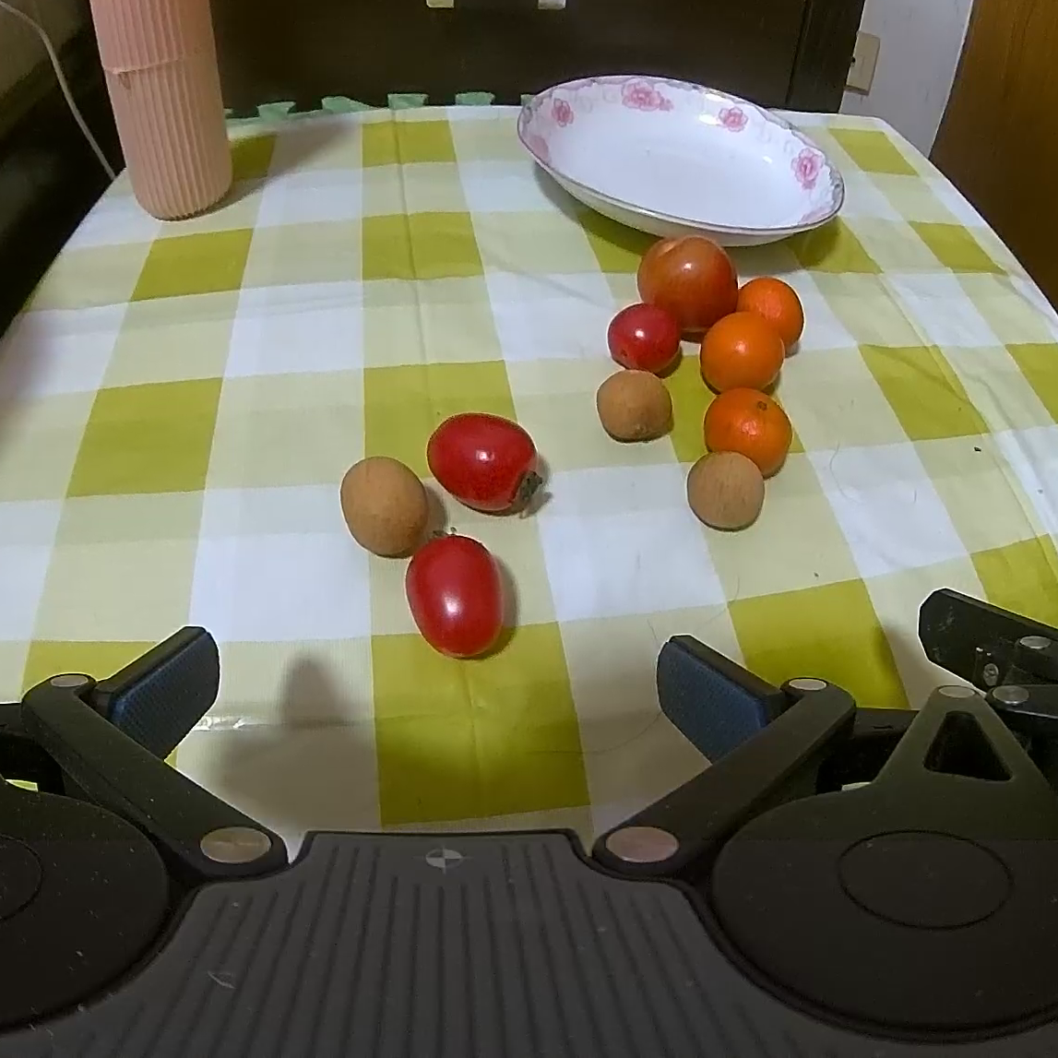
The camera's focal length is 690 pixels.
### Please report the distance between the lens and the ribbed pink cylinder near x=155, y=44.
approximately 25.8cm

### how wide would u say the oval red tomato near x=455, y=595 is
approximately 2.9cm

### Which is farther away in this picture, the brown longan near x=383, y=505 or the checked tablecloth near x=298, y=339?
the checked tablecloth

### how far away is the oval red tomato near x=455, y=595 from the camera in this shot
approximately 18.5cm

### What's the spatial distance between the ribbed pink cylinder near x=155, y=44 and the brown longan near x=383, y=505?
approximately 25.1cm

